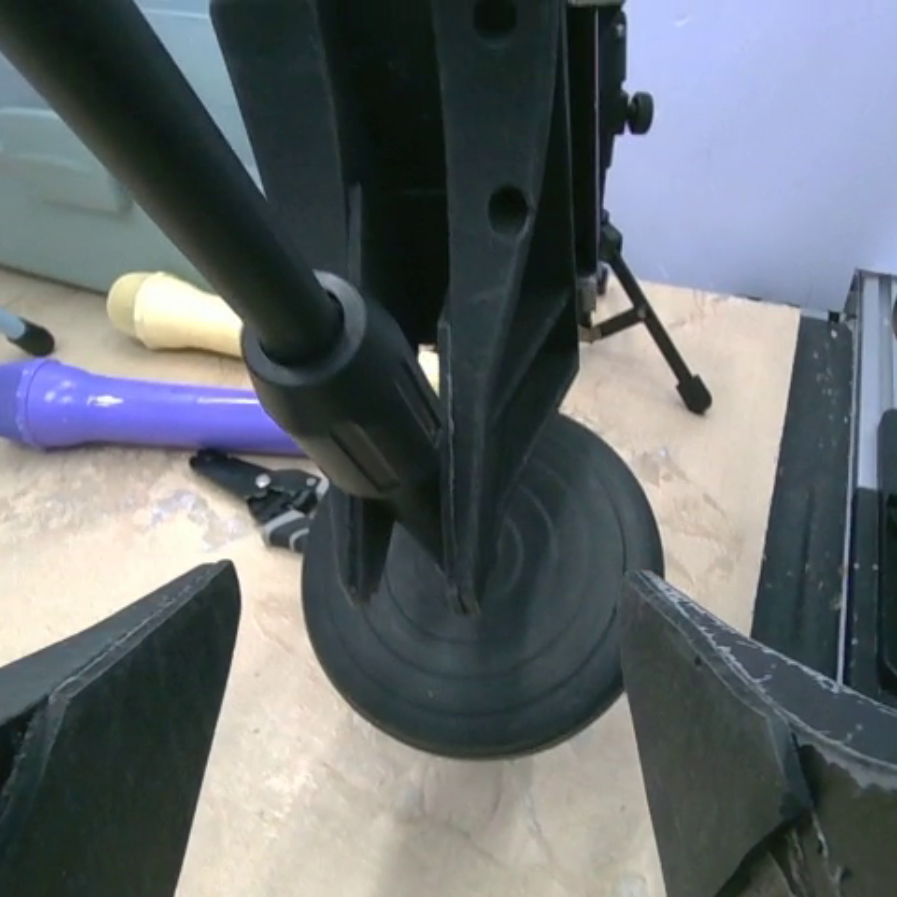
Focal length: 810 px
State which side of the image the purple microphone at (51,406) should be moved toward to align with the gripper.
[A] right [B] left
-> A
Moving left or right — which one takes the gripper toward the cream microphone at (172,316)?
[A] right [B] left
-> B
